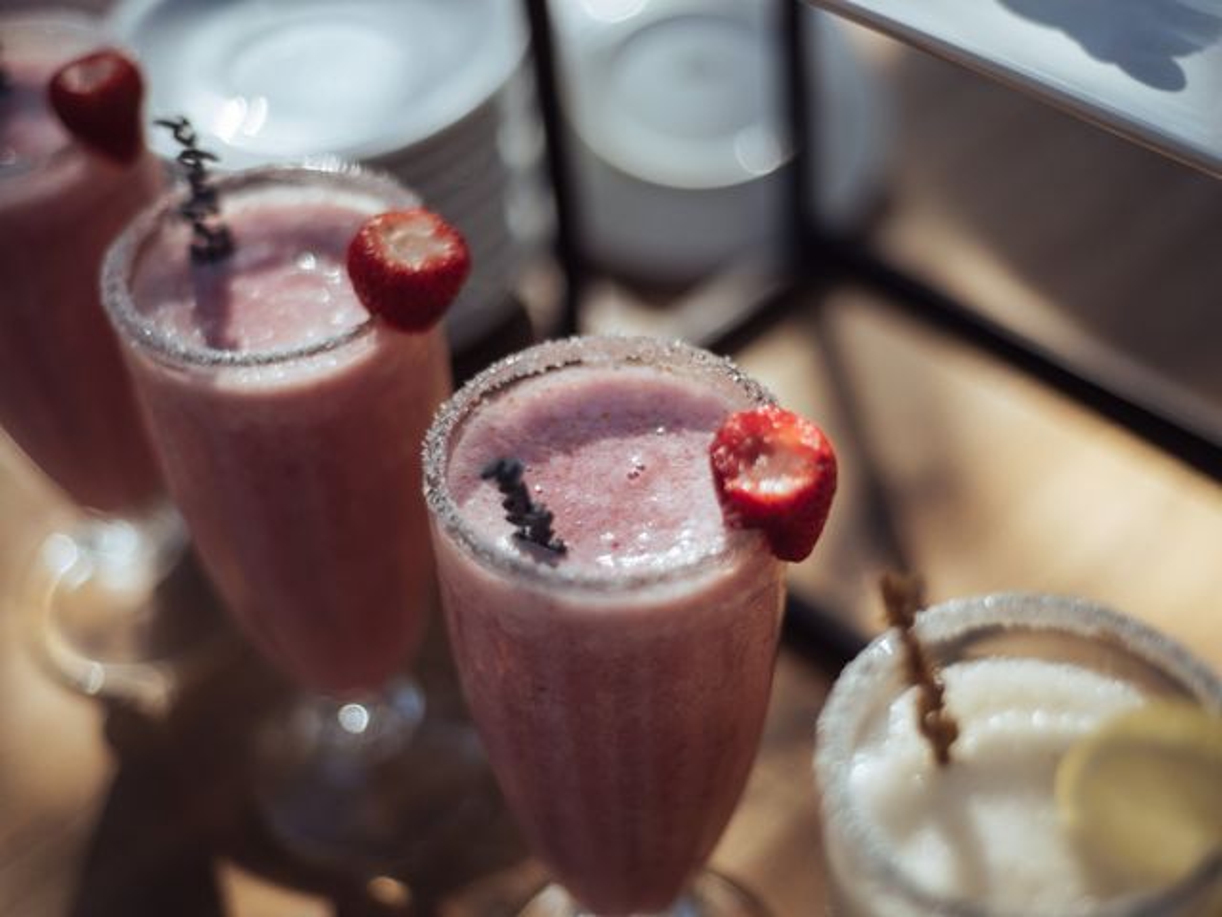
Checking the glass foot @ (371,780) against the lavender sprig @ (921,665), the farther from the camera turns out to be the glass foot.
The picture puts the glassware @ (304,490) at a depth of 23.0 in.
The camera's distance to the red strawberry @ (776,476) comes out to 19.2 in.
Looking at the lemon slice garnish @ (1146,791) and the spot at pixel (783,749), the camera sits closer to the lemon slice garnish @ (1146,791).
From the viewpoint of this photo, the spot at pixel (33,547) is 30.0 in away.
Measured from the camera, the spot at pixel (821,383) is 29.8 in away.
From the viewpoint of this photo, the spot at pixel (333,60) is 29.2 in away.
